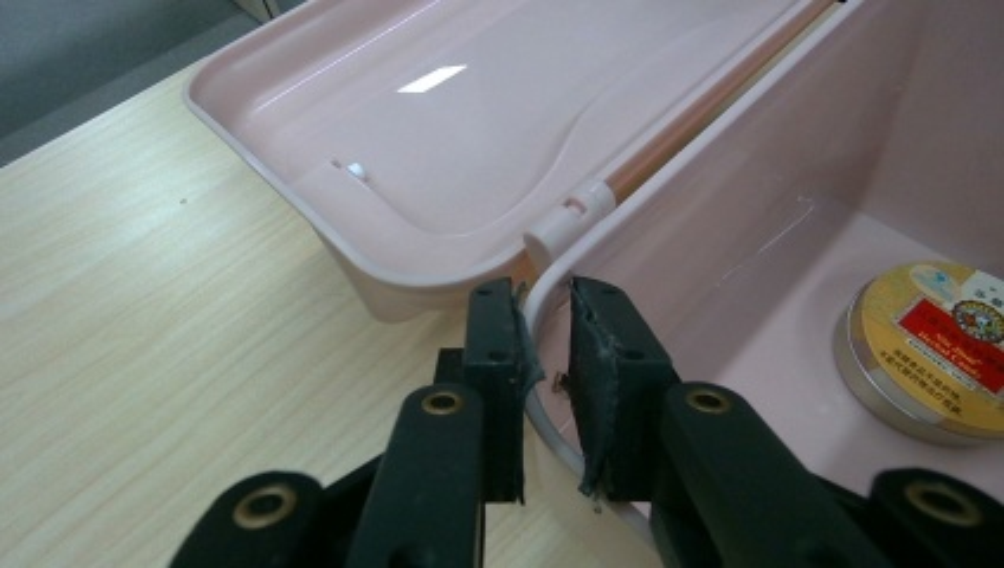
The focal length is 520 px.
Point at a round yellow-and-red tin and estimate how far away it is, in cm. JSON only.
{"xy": [931, 356], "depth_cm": 19.8}
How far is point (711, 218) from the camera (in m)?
0.176
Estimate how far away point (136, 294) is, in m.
0.267
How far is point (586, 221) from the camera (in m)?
0.121
